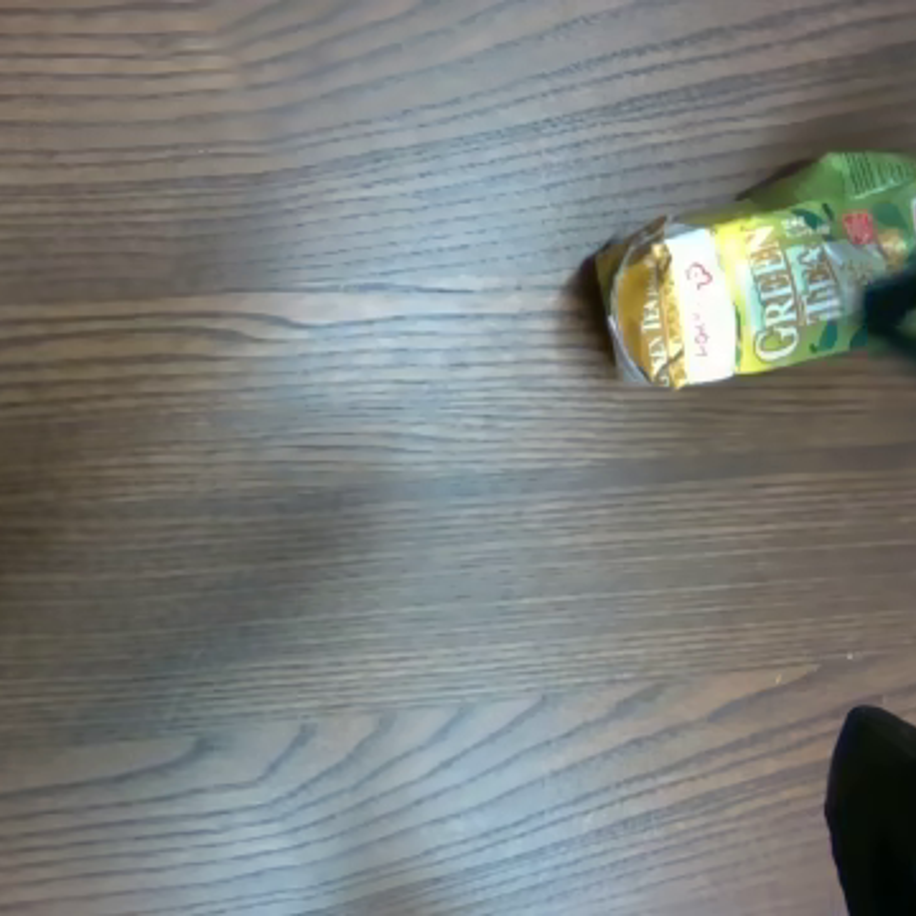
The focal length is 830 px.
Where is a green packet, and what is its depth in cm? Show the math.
Location: (731, 281)
Edges: (766, 184), (831, 352)
Size in pixels = sqrt((831 - 766)^2 + (352 - 184)^2) = 180 px
True size: about 6.2 cm
Distance = focal length * true size / size in pixels = 830 * 6.2 / 180 = 28.6 cm
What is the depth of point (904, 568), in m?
0.338
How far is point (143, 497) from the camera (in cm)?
29.4
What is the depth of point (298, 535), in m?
0.303
